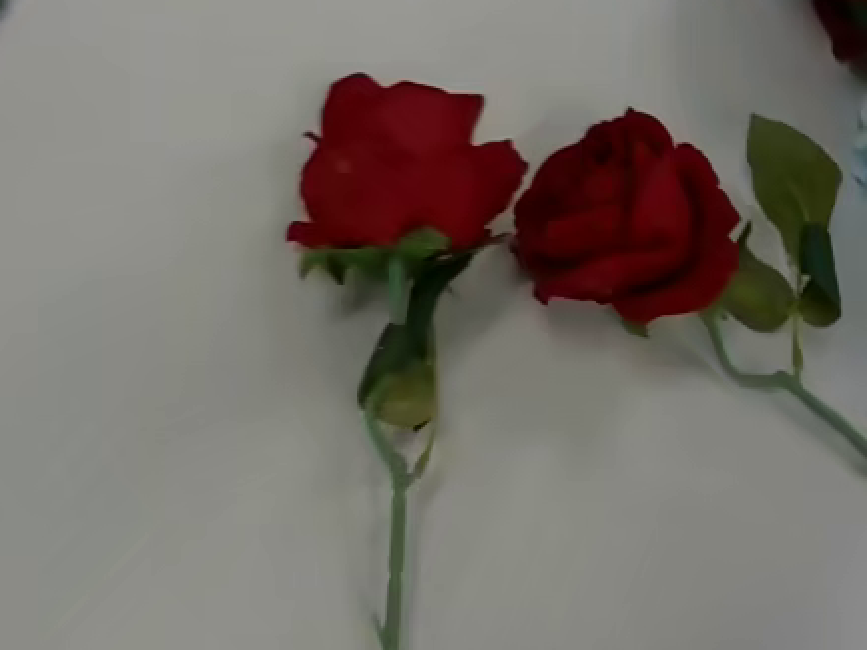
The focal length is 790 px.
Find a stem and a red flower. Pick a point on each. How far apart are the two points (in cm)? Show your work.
Stem: pixel (778, 381), depth: about 35.2 cm
Red flower: pixel (638, 222), depth: about 28.1 cm
Gap across the image: about 10.3 cm
Depth gap = 35.2 - 28.1 = 7.1 cm
Total distance = sqrt(gap across the image^2 + depth gap^2) = sqrt(10.3^2 + 7.1^2) = 12.5 cm
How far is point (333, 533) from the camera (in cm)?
29.9
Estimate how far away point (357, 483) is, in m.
0.305
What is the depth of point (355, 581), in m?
0.296
